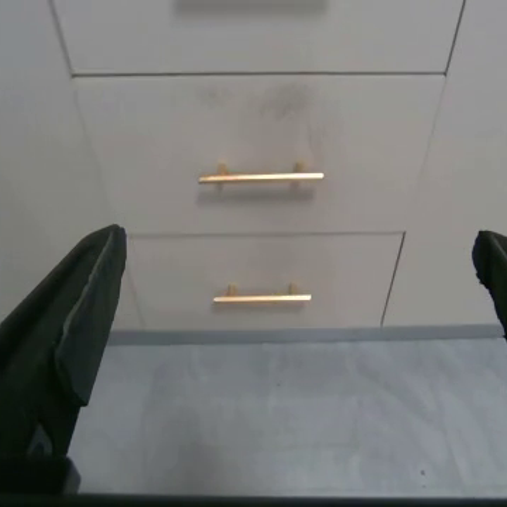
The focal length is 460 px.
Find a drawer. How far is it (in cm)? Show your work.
Position in the image: (128, 35)
Endpoints: (64, 37), (452, 37)
Apparent size = 452 − 64 = 388 px
Real size ≈ 38.6 cm
Depth = focal length × real size ÷ apparent size = 460 × 38.6 ÷ 388 = 45.8 cm
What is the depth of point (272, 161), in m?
0.546
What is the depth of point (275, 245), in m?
0.636
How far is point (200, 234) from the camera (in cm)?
62.0
